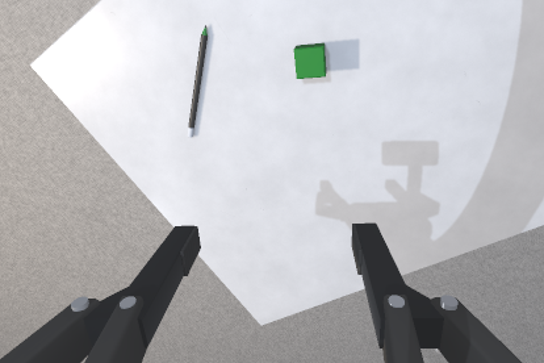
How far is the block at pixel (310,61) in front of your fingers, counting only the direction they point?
Still 25.6 centimetres.
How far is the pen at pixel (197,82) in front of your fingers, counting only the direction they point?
Still 29.6 centimetres.
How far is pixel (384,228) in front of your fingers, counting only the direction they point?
Still 30.2 centimetres.
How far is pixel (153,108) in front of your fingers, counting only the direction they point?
Still 31.3 centimetres.
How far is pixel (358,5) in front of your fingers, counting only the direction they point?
Still 28.0 centimetres.
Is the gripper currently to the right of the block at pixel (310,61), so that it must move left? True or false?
false
